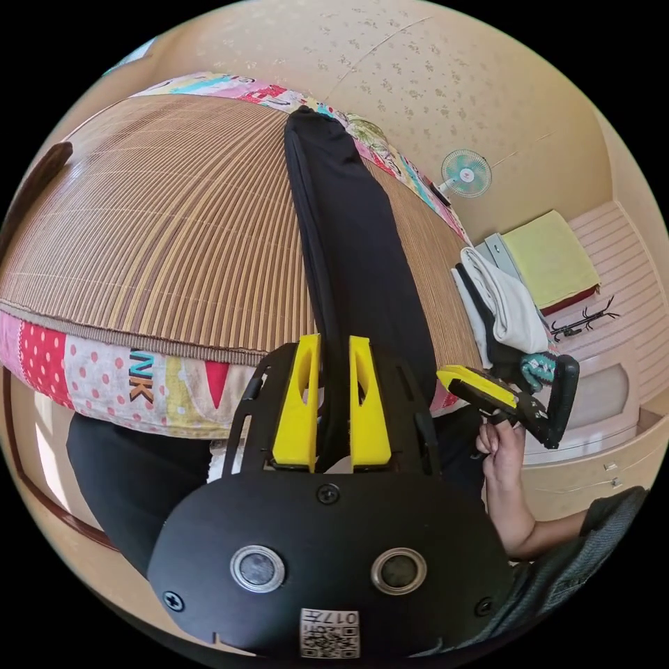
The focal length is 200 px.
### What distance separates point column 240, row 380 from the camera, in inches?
7.3

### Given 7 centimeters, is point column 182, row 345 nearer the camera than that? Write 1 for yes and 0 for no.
0

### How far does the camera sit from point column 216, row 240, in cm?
20.0

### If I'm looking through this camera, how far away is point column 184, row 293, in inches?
6.5

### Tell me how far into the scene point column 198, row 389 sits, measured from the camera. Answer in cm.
16.2

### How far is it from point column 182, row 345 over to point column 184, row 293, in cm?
5.7

